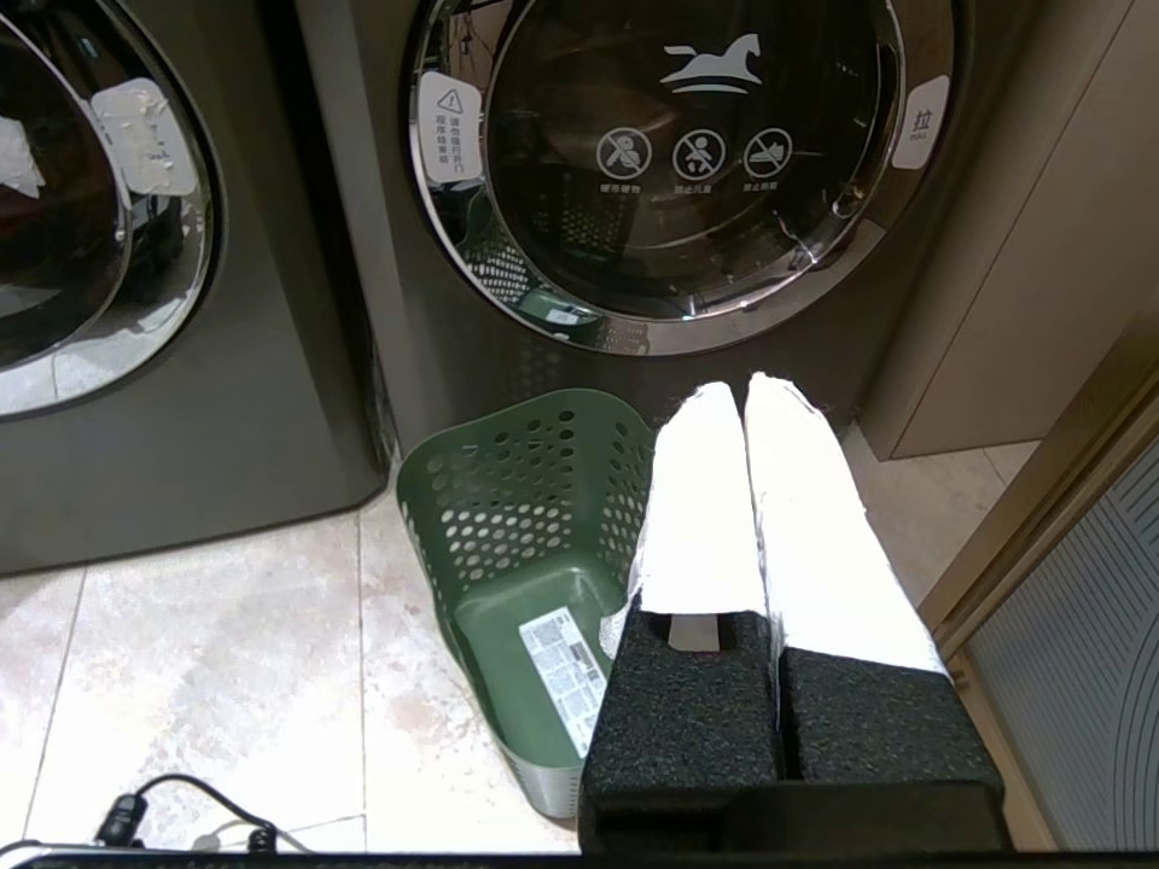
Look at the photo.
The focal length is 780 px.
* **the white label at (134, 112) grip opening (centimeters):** 6
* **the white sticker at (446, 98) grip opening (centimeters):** 5
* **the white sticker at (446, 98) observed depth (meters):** 0.65
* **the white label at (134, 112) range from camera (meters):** 0.62
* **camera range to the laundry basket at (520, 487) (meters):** 0.93
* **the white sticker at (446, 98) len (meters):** 0.09
